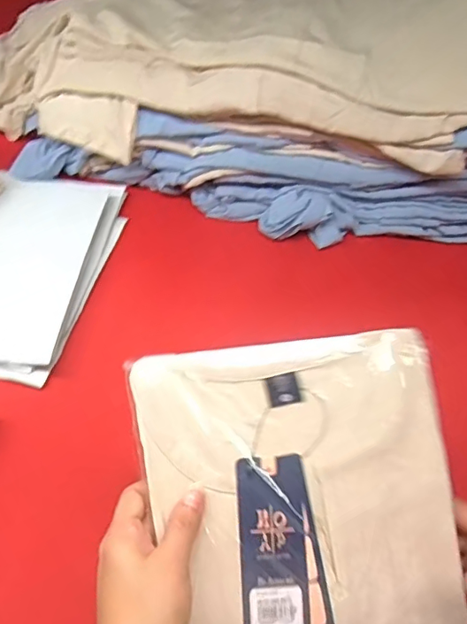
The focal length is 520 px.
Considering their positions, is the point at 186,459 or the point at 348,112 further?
the point at 348,112

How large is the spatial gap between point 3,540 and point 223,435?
0.874 feet

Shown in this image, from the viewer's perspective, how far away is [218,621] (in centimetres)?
32.7

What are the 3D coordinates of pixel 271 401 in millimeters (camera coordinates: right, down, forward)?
(26, 63, 363)

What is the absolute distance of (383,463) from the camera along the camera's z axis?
0.36 m

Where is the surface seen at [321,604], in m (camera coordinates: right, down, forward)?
(0.059, 0.195, 0.334)

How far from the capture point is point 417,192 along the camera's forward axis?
640 mm

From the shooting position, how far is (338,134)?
1.950 feet

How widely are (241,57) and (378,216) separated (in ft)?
0.80

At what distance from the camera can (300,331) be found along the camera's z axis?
63.3 cm

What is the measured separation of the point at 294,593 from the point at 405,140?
46.8cm

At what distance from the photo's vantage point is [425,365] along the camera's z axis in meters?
0.38

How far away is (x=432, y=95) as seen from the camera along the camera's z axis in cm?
58.4

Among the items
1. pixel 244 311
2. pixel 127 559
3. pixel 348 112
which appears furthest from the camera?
pixel 244 311

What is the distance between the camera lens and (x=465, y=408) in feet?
1.83

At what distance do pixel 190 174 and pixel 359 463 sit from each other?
44.5 cm

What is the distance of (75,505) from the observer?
50.7cm

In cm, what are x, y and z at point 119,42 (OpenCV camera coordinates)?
(-13.7, -32.3, 65.8)

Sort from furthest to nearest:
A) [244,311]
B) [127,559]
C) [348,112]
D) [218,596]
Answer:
[244,311] > [348,112] > [218,596] > [127,559]

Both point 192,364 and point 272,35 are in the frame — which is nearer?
point 192,364

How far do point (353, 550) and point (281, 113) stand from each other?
1.496 feet

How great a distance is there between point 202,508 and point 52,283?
1.193 ft

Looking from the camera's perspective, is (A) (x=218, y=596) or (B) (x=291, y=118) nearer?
(A) (x=218, y=596)
